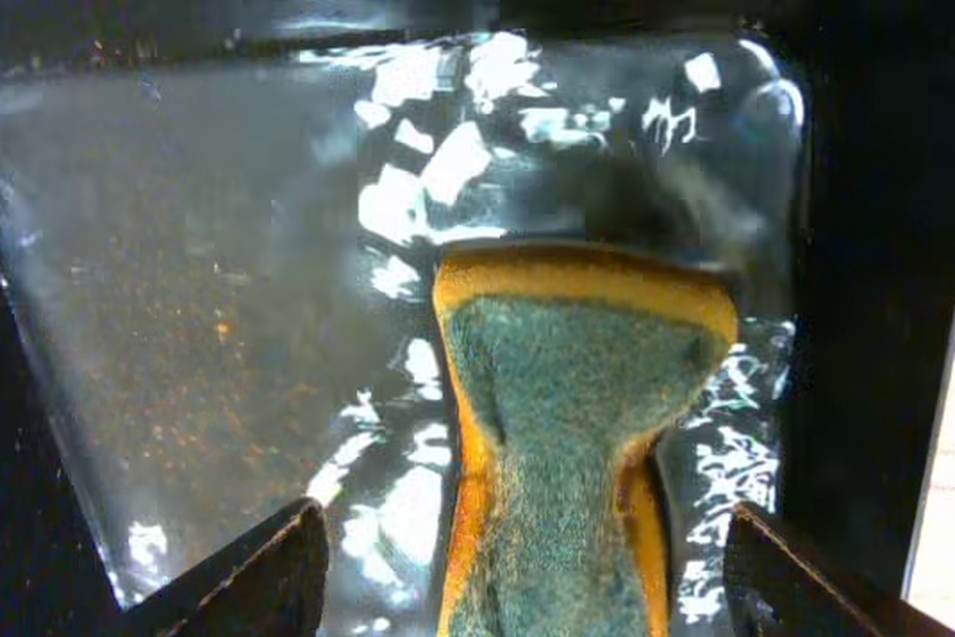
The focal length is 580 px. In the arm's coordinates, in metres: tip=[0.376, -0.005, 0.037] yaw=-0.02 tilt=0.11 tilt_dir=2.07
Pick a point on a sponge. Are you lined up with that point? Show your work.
Sponge: at (572, 429)
Spot straight below the gripper: (526, 488)
Gap right in the picture ≈ 0.009 m
Gap up in the picture ≈ 0.012 m
Picture right, in the arm's axes = (cos(yaw), sin(yaw)) = (cos(-0.02), sin(-0.02)) = (1.000, -0.020)
Picture up, in the arm's axes = (-sin(yaw), cos(yaw)) = (0.020, 1.000)
Move = gap right × picture right + gap up × picture up = 0.009 × (1.000, -0.020) + 0.012 × (0.020, 1.000) = (0.009, 0.012) m
Target = tip + move = (0.376, -0.005) + (0.009, 0.012) = (0.385, 0.007) m
Distance to move = √(0.009² + 0.012²) = 0.015 m
Lined up (within 0.02 m)? 0.015 < 0.02, so yes
